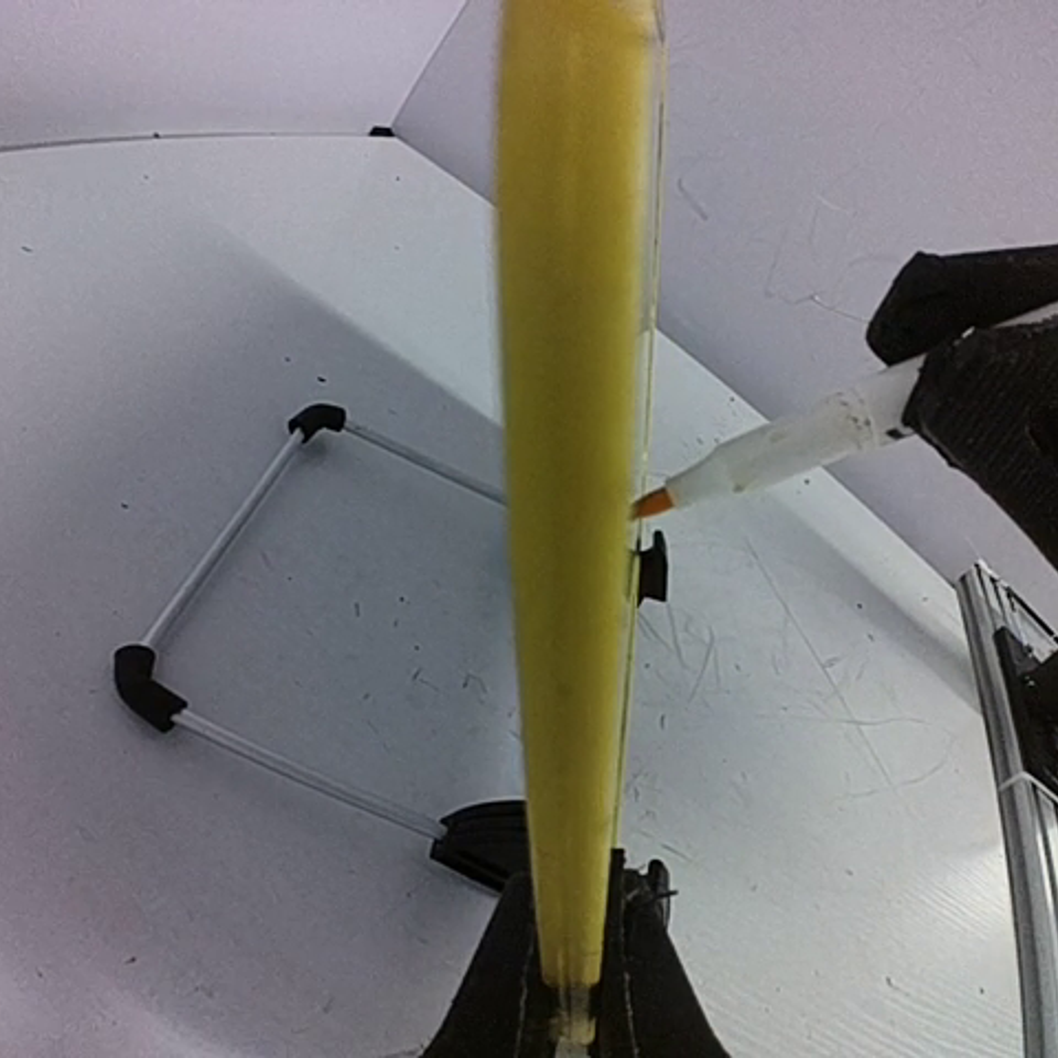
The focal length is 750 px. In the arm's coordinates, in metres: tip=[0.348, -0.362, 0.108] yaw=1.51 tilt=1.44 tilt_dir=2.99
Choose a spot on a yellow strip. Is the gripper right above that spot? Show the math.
Yellow strip: pixel (578, 115)
Going straight down, the gripper lands at: (342, 1040)
Error right in the picture ≈ -0.050 m, after correcting for the viewing angle (in raw pixels, the point is right of the landing spot)
Error up in the picture ≈ -0.010 m, after correcting for the viewing angle (in raw pixels, the point is above the landing spot)
Picture right, in the arm's axes = (cos(yaw), sin(yaw)) = (cos(1.51), sin(1.51)) = (0.061, 0.998)
Picture up, in the arm's axes = (-sin(yaw), cos(yaw)) = (-0.998, 0.061)
Move = error right × picture right + error up × picture up = -0.050 × (0.061, 0.998) + (-0.010) × (-0.998, 0.061) = (0.007, -0.051) m
Target = tip + move = (0.348, -0.362) + (0.007, -0.051) = (0.355, -0.413) m
Distance to move = √(0.007² + (-0.051)²) = 0.051 m
Lined up (within 0.02 m)? 0.051 ≥ 0.02, so no
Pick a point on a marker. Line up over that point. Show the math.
Marker: pixel (847, 419)
Going straight down, the gripper lands at: (342, 1040)
Error right in the picture ≈ 0.003 m
Error up in the picture ≈ 0.040 m
Picture right, in the arm's axes = (cos(yaw), sin(yaw)) = (cos(1.51), sin(1.51)) = (0.061, 0.998)
Picture up, in the arm's axes = (-sin(yaw), cos(yaw)) = (-0.998, 0.061)
Move = error right × picture right + error up × picture up = 0.003 × (0.061, 0.998) + 0.040 × (-0.998, 0.061) = (-0.040, 0.005) m
Target = tip + move = (0.348, -0.362) + (-0.040, 0.005) = (0.308, -0.357) m
Distance to move = √((-0.040)² + 0.005²) = 0.040 m
Lined up before moving (within 0.02 m)? 0.040 ≥ 0.02, so no
